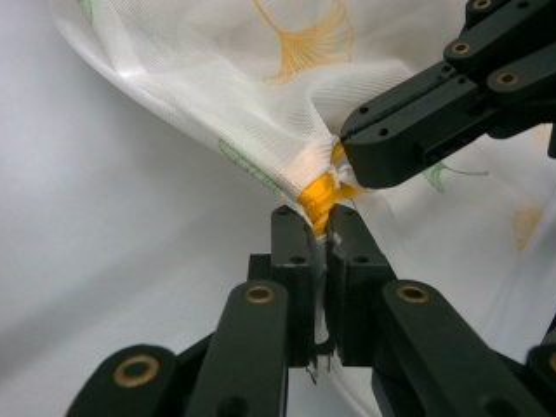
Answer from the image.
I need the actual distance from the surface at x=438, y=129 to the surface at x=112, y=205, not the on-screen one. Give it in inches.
It's about 5.0 in.
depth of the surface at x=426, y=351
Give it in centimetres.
Approximately 5.5 cm.
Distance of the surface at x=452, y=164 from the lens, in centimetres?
Maybe 23.9 cm.
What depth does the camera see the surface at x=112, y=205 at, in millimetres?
The depth is 158 mm.
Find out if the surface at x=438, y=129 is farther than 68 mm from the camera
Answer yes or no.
yes
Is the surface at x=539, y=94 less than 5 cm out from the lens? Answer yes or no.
no
